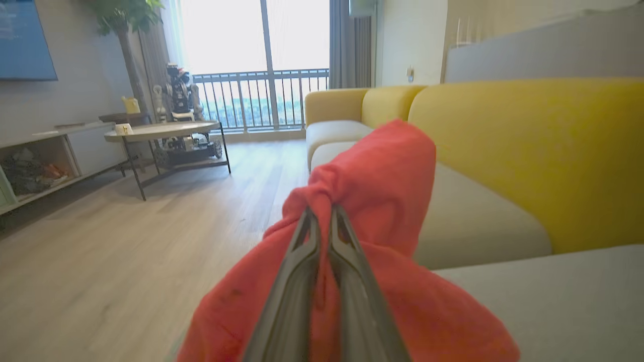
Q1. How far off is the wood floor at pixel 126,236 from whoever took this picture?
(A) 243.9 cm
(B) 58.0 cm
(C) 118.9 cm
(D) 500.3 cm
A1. C

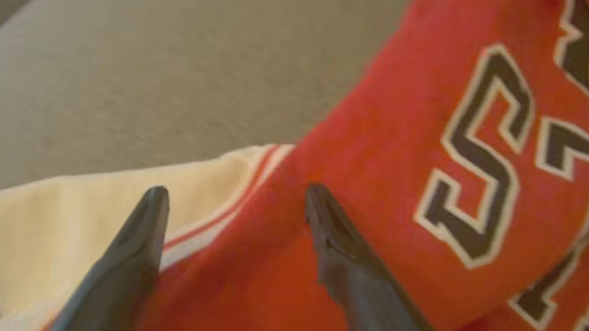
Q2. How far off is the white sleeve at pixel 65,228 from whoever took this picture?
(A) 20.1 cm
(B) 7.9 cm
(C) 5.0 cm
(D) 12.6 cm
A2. D

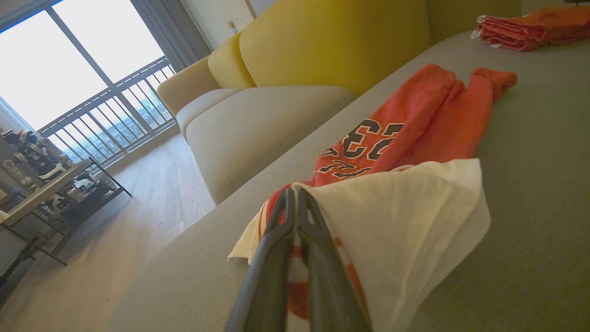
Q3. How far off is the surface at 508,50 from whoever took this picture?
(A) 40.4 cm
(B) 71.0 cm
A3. A

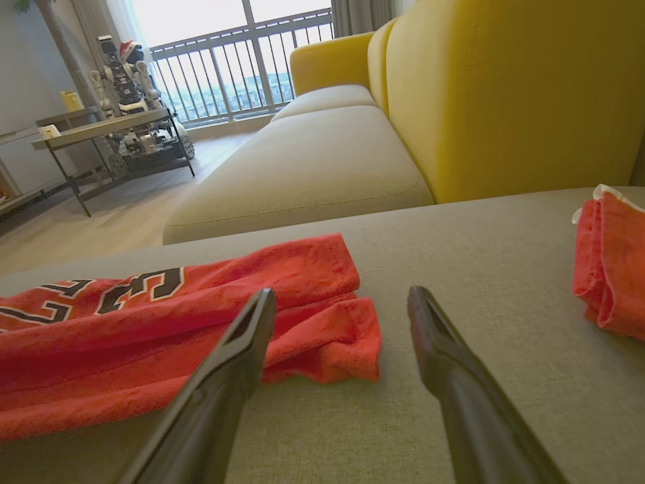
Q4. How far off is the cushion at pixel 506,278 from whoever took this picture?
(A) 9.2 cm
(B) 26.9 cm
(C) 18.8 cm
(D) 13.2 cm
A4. B

